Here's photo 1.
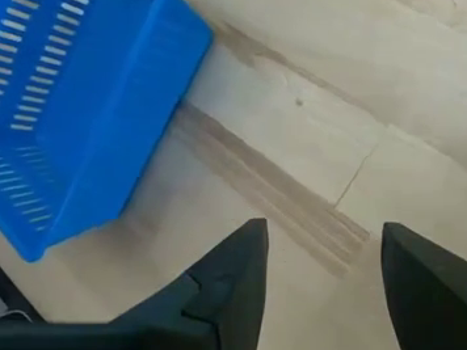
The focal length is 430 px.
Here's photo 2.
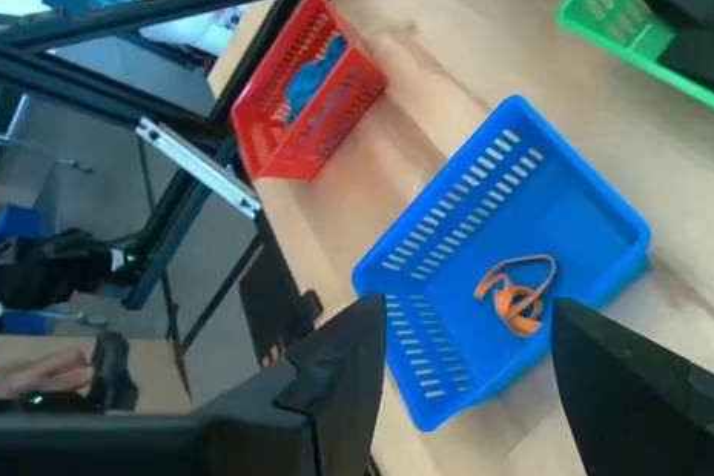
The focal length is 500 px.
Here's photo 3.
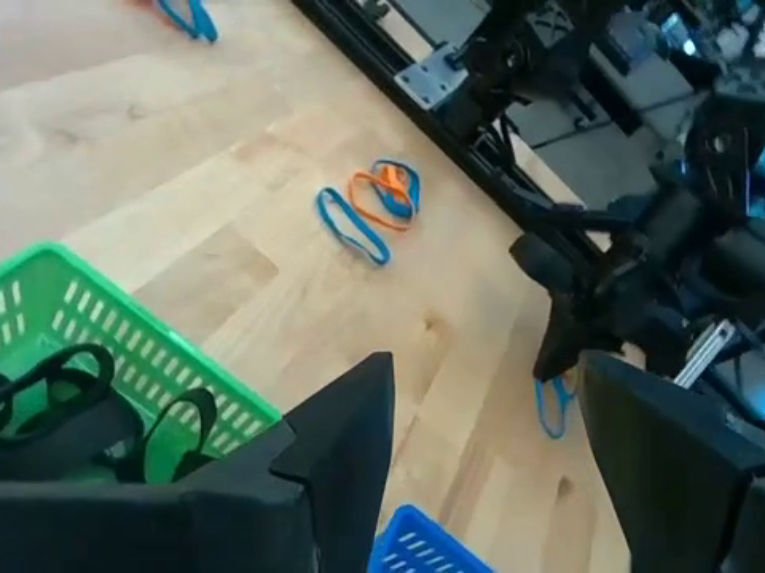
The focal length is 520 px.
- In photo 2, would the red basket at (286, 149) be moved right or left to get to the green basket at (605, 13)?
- right
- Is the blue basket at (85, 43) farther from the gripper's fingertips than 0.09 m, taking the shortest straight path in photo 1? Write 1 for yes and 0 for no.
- 1
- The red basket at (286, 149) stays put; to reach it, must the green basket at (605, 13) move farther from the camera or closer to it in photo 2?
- farther
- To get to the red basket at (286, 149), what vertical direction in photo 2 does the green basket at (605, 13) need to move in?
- down
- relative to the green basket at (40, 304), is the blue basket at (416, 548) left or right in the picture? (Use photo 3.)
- right
